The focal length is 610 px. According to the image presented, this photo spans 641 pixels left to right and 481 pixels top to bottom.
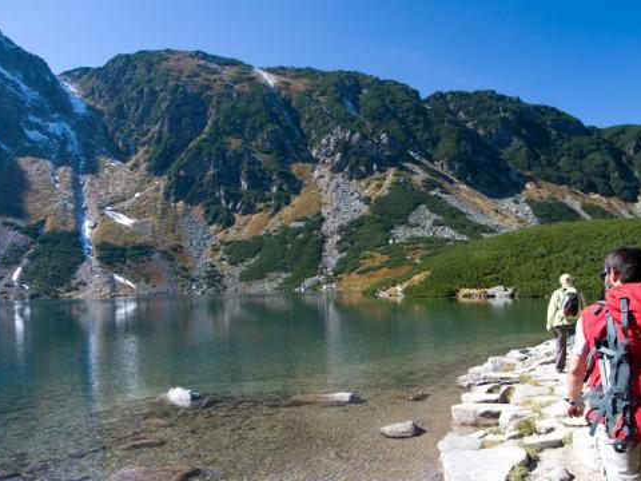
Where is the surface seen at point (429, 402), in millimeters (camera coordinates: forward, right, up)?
(23687, 4236, -6315)

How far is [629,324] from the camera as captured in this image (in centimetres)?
516

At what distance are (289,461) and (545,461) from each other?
7403 millimetres

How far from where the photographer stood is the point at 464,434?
57.9 ft

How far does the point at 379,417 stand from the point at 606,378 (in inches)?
666

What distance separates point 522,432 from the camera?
14.8 meters

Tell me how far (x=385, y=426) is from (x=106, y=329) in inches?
2206

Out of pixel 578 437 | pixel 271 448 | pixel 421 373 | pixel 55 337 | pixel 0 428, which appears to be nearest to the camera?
pixel 578 437

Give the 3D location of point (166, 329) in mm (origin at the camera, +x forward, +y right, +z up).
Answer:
(66631, -16826, -9692)

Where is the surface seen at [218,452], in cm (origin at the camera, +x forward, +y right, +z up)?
(1841, -308, -639)

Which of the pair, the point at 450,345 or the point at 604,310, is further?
the point at 450,345

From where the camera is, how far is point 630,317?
5.16 meters

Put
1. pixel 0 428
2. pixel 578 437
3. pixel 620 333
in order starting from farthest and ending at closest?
pixel 0 428, pixel 578 437, pixel 620 333

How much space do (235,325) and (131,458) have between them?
50888 millimetres

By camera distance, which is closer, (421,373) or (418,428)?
(418,428)

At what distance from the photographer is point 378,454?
55.9ft

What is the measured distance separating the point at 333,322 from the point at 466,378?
131ft

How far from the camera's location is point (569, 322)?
1913cm

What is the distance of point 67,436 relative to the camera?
21.5 meters

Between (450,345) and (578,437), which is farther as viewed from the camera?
(450,345)

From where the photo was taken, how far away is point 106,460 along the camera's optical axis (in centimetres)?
1816

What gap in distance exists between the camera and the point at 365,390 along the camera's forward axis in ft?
88.9

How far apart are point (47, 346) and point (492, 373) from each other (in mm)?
41511
